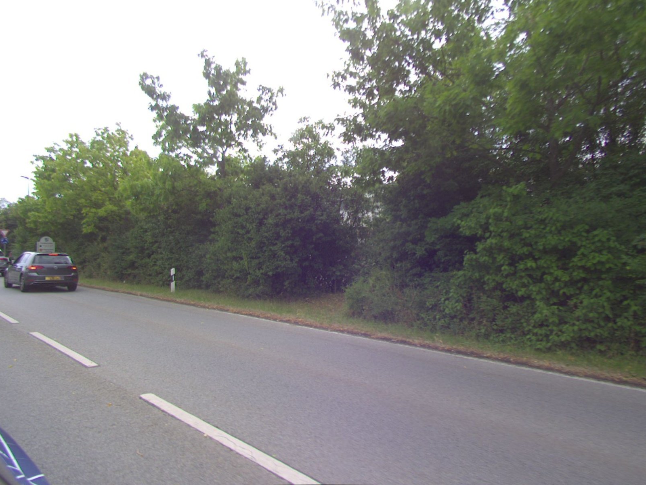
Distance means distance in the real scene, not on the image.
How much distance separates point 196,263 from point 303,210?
452 centimetres

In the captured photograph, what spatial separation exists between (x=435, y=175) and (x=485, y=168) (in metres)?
1.13

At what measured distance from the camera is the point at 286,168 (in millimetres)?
17042

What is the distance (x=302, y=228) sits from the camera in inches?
490

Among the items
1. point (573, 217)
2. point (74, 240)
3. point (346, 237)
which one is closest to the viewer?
point (573, 217)

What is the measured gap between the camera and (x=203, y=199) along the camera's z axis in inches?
621

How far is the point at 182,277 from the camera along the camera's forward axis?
52.9ft

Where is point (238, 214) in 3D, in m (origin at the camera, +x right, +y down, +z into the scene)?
(-2.81, -0.92, 13.39)

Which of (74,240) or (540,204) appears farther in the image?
(74,240)

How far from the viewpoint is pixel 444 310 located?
8.70m

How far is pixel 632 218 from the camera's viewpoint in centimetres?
663

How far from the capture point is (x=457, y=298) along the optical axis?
7679mm

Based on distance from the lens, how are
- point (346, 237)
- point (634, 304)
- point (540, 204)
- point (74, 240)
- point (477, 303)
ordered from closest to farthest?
point (634, 304) < point (540, 204) < point (477, 303) < point (346, 237) < point (74, 240)

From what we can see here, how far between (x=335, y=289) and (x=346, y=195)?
11.0 feet

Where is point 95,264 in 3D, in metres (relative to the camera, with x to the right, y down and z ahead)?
(-12.34, 1.18, 21.80)

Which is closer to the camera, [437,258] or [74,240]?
[437,258]

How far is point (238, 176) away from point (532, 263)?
1206 centimetres

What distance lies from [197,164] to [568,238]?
14740mm

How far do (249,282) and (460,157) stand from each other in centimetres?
756

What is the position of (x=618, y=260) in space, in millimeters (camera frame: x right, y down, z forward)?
(4276, 258, 5840)

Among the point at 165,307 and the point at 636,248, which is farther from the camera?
the point at 165,307

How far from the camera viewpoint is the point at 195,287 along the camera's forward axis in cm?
1536

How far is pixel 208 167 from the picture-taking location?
17.0 meters
